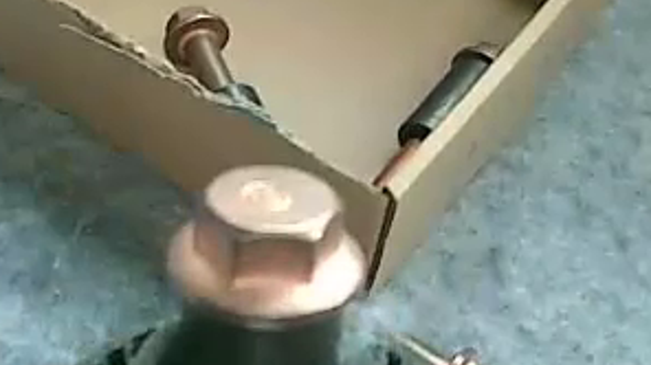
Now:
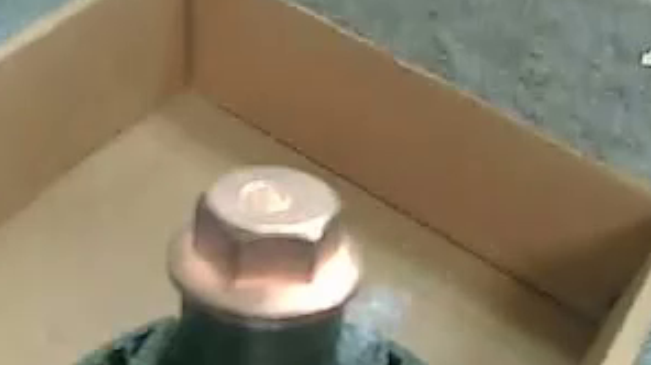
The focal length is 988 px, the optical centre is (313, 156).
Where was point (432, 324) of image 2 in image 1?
[458, 4]
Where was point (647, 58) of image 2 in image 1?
out of view
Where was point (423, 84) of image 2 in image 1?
out of view
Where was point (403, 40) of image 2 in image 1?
out of view
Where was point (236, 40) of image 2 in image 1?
out of view
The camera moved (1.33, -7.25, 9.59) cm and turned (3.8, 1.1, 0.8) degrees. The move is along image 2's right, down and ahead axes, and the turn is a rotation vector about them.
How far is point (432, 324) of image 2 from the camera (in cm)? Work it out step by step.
Same point in image 1: (458, 4)
Lens distortion: small
Without the rotation = (458, 4) rotated by (-3.8, -1.1, -0.8) degrees = (436, 69)
Shift in y = 69 − 324 = -255 px
Pixels from centre = 69 − 156 = -87 px
Depth = (focal length × move down − pixels from centre × move ahead) ÷ shift = (988 × (-7.25) − (-87) × 9.59) ÷ (-255) = (-7163 − (-834.33)) ÷ (-255) = -6328.67 ÷ (-255) = 24.8 cm
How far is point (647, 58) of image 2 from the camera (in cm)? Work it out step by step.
Same point in image 1: out of view, so can't triangulate
Estimated depth ≈ 33.4 cm
